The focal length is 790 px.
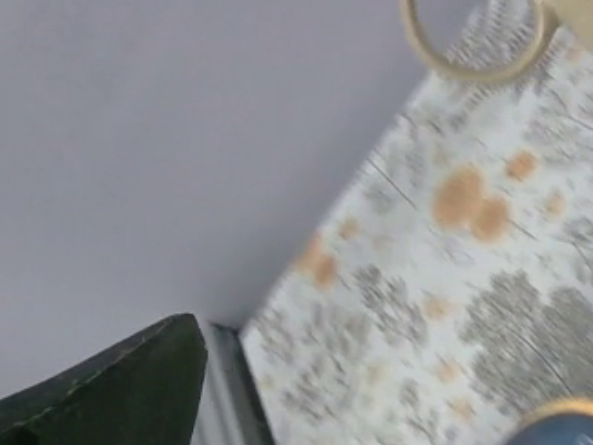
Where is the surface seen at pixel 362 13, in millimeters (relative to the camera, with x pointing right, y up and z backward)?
(54, 166, -632)

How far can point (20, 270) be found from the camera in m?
0.70

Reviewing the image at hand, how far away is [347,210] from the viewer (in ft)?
2.06

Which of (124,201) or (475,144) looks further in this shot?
(124,201)

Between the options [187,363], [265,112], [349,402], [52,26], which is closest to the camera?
[187,363]

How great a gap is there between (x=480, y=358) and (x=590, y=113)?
6.25 inches

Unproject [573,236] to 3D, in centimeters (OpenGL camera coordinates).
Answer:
(15.5, -0.8, -42.5)

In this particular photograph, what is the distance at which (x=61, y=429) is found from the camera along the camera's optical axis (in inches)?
3.89

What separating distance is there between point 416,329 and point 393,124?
0.24 m

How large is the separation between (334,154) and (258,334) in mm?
167

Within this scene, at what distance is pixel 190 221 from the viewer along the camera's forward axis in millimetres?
703

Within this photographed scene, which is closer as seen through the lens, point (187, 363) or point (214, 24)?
point (187, 363)

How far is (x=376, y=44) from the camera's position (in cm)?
64.6

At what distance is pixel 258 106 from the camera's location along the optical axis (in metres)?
0.66

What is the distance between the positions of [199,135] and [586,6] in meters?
0.45

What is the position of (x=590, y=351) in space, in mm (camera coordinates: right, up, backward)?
(150, -66, -386)

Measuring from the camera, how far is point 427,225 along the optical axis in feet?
1.77

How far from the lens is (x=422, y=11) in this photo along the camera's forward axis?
633mm

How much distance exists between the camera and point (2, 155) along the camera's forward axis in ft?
2.10

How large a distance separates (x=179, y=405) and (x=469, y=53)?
0.49 m

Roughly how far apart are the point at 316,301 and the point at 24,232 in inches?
9.73

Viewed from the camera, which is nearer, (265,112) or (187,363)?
(187,363)

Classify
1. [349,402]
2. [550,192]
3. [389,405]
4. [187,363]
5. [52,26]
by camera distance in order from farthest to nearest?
[52,26] > [349,402] > [389,405] > [550,192] > [187,363]
